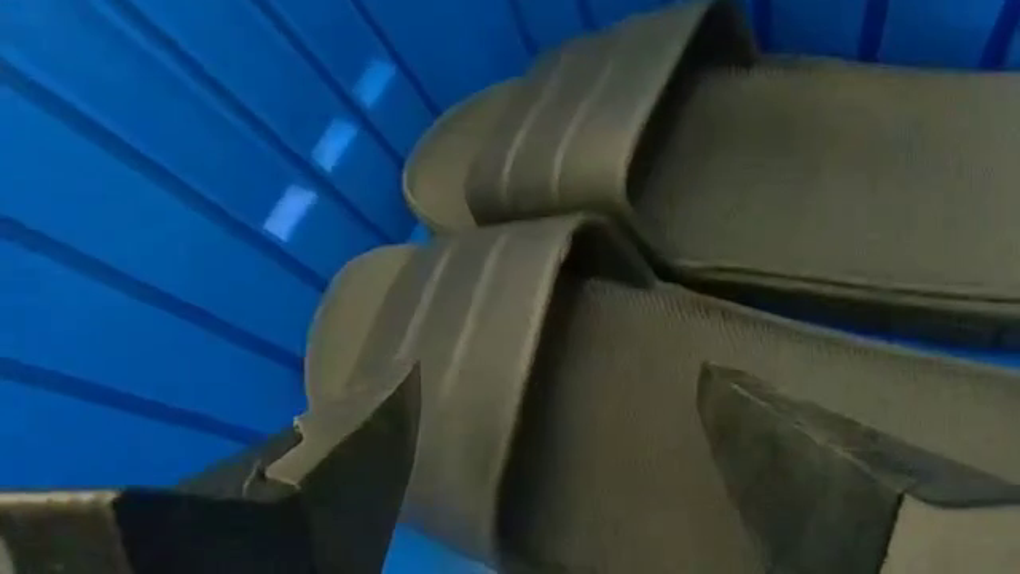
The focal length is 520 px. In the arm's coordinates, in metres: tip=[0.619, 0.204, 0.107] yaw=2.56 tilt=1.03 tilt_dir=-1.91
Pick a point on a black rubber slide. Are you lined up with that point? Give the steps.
Black rubber slide: at (808, 176)
Where the gripper would land if lowered straight down: (598, 430)
Offset right in the picture ≈ 0.066 m
Offset up in the picture ≈ 0.056 m
Picture right, in the arm's axes = (cos(yaw), sin(yaw)) = (cos(2.56), sin(2.56)) = (-0.836, 0.549)
Picture up, in the arm's axes = (-sin(yaw), cos(yaw)) = (-0.549, -0.836)
Move = offset right × picture right + offset up × picture up = 0.066 × (-0.836, 0.549) + 0.056 × (-0.549, -0.836) = (-0.086, -0.011) m
New position = tip + move = (0.619, 0.204) + (-0.086, -0.011) = (0.533, 0.193) m
Length of the move = √((-0.086)² + (-0.011)²) = 0.087 m
Lined up (within 0.02 m)? 0.087 ≥ 0.02, so no
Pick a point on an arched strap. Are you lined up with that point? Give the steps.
Arched strap: at (558, 165)
Where the gripper would land if lowered straight down: (598, 430)
Offset right in the picture ≈ 0.004 m
Offset up in the picture ≈ 0.059 m
Picture right, in the arm's axes = (cos(yaw), sin(yaw)) = (cos(2.56), sin(2.56)) = (-0.836, 0.549)
Picture up, in the arm's axes = (-sin(yaw), cos(yaw)) = (-0.549, -0.836)
Move = offset right × picture right + offset up × picture up = 0.004 × (-0.836, 0.549) + 0.059 × (-0.549, -0.836) = (-0.036, -0.047) m
New position = tip + move = (0.619, 0.204) + (-0.036, -0.047) = (0.583, 0.157) m
Length of the move = √((-0.036)² + (-0.047)²) = 0.059 m
Lined up (within 0.02 m)? 0.059 ≥ 0.02, so no
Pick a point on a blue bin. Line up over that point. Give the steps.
Blue bin: at (214, 120)
Where the gripper would land if lowered straight down: (598, 430)
Offset right in the picture ≈ -0.100 m
Offset up in the picture ≈ 0.092 m
Picture right, in the arm's axes = (cos(yaw), sin(yaw)) = (cos(2.56), sin(2.56)) = (-0.836, 0.549)
Picture up, in the arm's axes = (-sin(yaw), cos(yaw)) = (-0.549, -0.836)
Move = offset right × picture right + offset up × picture up = -0.100 × (-0.836, 0.549) + 0.092 × (-0.549, -0.836) = (0.033, -0.132) m
New position = tip + move = (0.619, 0.204) + (0.033, -0.132) = (0.652, 0.072) m
Length of the move = √(0.033² + (-0.132)²) = 0.136 m
Lined up before the move (within 0.02 m)? 0.136 ≥ 0.02, so no
